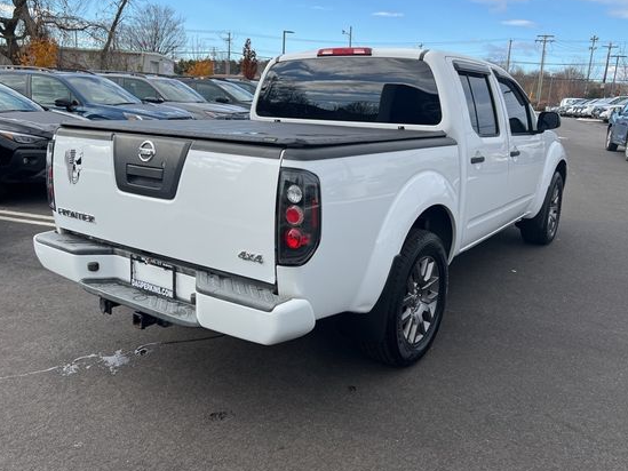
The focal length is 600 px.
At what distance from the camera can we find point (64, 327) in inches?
167

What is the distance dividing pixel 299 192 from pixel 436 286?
1.62 meters

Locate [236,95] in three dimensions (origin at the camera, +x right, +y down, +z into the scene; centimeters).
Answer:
(-213, -384, 1641)

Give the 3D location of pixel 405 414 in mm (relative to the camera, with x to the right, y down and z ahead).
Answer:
(494, 967, 3298)

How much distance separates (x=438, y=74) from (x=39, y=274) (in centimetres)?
376

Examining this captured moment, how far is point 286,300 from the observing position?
110 inches

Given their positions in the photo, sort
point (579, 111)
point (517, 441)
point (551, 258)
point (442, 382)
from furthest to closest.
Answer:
point (579, 111) → point (551, 258) → point (442, 382) → point (517, 441)

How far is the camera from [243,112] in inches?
499

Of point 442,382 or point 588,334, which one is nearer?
point 442,382

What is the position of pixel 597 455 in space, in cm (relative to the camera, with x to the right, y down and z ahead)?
(138, 107, 299)

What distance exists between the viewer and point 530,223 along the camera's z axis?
264 inches

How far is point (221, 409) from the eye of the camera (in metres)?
3.30

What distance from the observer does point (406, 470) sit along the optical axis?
2829 millimetres

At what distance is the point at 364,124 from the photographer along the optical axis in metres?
4.50

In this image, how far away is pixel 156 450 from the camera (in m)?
2.91

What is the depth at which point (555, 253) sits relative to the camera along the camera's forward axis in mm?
6737

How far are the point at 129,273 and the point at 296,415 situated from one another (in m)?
1.23

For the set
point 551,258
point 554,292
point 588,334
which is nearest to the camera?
point 588,334

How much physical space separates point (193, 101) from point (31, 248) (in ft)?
27.8

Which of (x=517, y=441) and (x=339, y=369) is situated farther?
(x=339, y=369)

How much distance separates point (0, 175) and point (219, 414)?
6.06m

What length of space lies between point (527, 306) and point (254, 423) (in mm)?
2781
